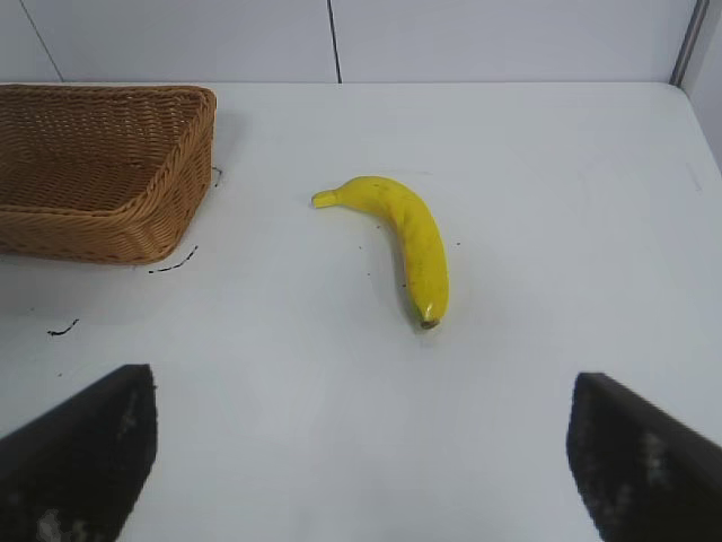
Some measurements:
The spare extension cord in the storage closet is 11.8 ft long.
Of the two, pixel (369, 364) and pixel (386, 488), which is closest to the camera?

Pixel (386, 488).

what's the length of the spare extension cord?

The spare extension cord is 11.8 ft long.

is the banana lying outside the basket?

Yes, the banana is lying on the white surface, outside the basket.

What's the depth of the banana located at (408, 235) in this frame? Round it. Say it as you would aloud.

Forty-eight centimetres.

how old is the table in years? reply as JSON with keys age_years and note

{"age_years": null, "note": "can't tell the table's age from a photo"}

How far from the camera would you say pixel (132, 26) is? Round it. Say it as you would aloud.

Seventy-five centimetres.

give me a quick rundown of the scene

A yellow banana lies on a white surface, with a brown woven basket at the left, partly cut off by the frame. There are a few dark marks on the surface near the basket. Two dark, blurry gripper fingers show in the bottom corners.

